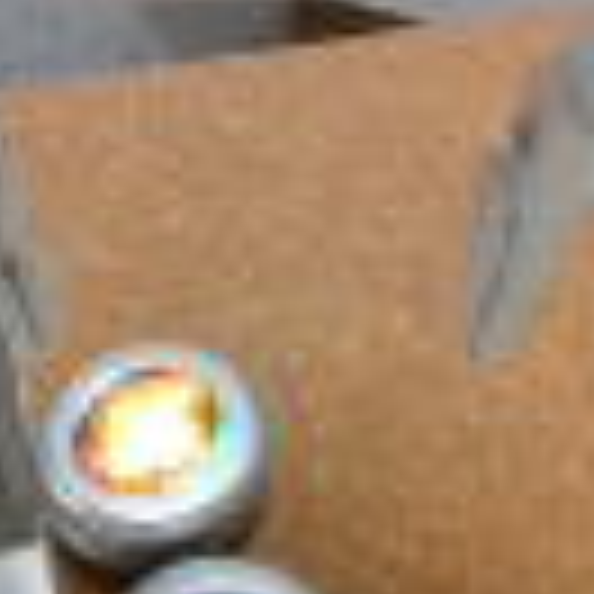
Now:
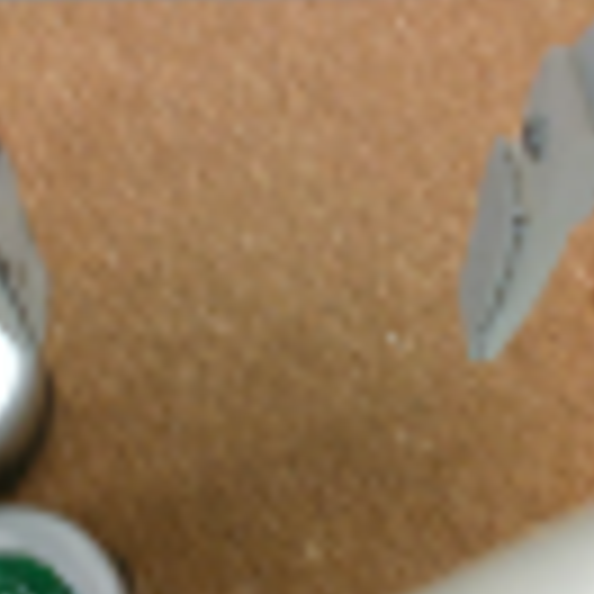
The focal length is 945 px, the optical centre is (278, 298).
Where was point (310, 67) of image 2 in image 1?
out of view
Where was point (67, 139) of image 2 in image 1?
[364, 415]
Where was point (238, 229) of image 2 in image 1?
[557, 543]
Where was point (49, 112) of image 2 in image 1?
[345, 383]
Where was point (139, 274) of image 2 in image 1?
[444, 584]
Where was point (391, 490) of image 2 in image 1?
out of view
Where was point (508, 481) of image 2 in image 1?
out of view
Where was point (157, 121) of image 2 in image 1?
[460, 405]
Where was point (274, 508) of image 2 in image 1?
out of view
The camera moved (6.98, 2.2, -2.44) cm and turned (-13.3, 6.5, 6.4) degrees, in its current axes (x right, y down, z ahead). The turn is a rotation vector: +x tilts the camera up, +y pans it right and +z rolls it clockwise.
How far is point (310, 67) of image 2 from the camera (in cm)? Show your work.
Same point in image 1: out of view, so can't triangulate
Depth ≈ 37.0 cm
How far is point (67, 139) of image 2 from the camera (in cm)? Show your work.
Same point in image 1: (364, 415)
Lens distortion: small
Corrected for the turn = (364, 415) rotated by (13.3, -6.5, -6.4) degrees = (256, 191)
Shift in x = 256 − 67 = 189 px
Pixels from centre = 256 − 278 = -22 px
Depth = (focal length × move right − pixels from centre × move ahead) / shift = (945 × 6.98 − (-22) × (-2.44)) / 189 = (6596.1 − 53.68) / 189 = 6542.42 / 189 = 34.6 cm
